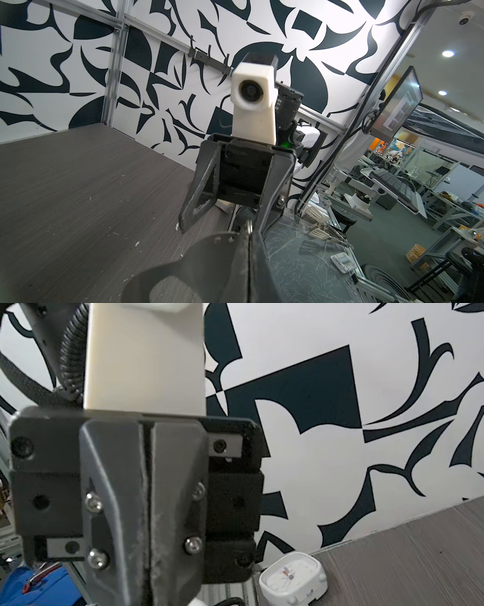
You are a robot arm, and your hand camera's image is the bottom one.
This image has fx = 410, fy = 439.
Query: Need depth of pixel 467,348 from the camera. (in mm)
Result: The depth is 666 mm.
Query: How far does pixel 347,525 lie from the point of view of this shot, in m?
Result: Pixel 347,525 sits about 0.767 m away.
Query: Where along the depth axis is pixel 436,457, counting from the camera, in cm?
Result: 73.2 cm from the camera.
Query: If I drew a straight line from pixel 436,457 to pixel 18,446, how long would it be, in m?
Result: 0.727 m
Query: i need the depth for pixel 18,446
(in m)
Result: That's 0.149 m.
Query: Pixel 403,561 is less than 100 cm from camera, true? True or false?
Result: true
